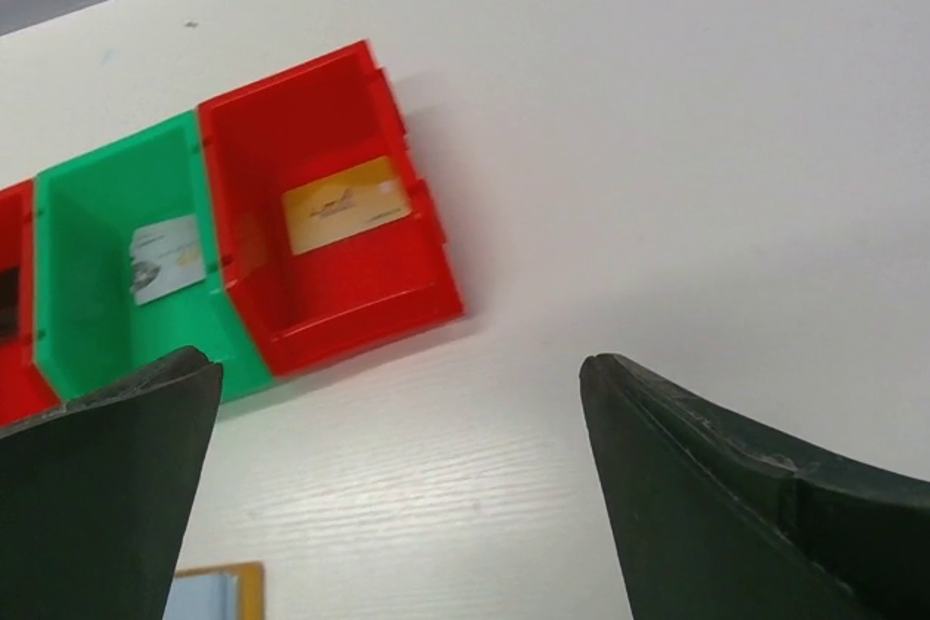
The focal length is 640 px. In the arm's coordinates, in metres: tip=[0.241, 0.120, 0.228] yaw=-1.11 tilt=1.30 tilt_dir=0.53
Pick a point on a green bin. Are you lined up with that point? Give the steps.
Green bin: pixel (133, 185)
Spot straight below the gripper: (504, 486)
Offset right in the image ≈ -0.240 m
Offset up in the image ≈ 0.202 m
Image right, in the arm's axes = (cos(yaw), sin(yaw)) = (cos(-1.11), sin(-1.11)) = (0.445, -0.896)
Image up, in the arm's axes = (-sin(yaw), cos(yaw)) = (0.896, 0.445)
Move = offset right × image right + offset up × image up = -0.240 × (0.445, -0.896) + 0.202 × (0.896, 0.445) = (0.074, 0.305) m
New position = tip + move = (0.241, 0.120) + (0.074, 0.305) = (0.315, 0.425) m
Distance to move = √(0.074² + 0.305²) = 0.314 m
Lined up (within 0.02 m)? 0.314 ≥ 0.02, so no
